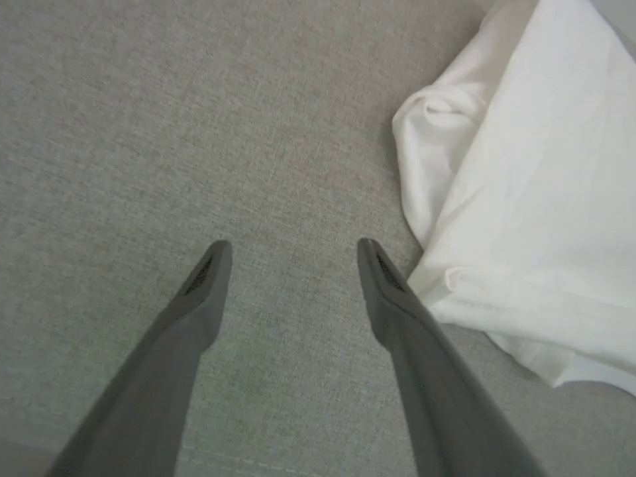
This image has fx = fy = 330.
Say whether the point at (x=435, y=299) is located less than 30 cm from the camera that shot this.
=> yes
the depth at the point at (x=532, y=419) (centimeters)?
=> 19.6 cm
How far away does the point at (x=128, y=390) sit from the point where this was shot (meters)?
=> 0.059 m
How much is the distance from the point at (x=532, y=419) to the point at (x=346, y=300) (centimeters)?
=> 13.6 cm
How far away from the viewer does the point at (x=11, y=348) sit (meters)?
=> 0.112 m
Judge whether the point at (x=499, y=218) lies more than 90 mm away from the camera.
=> yes
